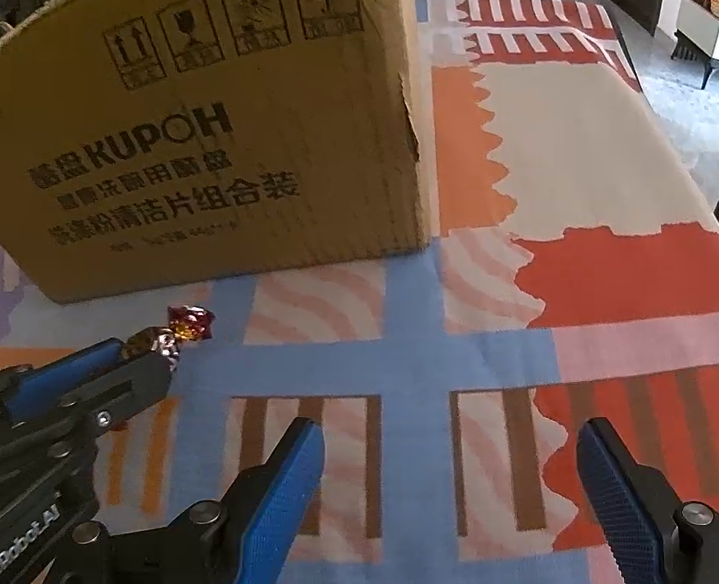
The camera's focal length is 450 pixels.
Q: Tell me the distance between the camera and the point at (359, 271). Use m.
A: 0.199 m
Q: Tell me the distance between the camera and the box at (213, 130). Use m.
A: 0.141 m
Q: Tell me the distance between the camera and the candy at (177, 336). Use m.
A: 0.165 m
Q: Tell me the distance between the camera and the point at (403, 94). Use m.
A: 0.131 m
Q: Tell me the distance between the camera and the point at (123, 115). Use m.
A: 0.132 m
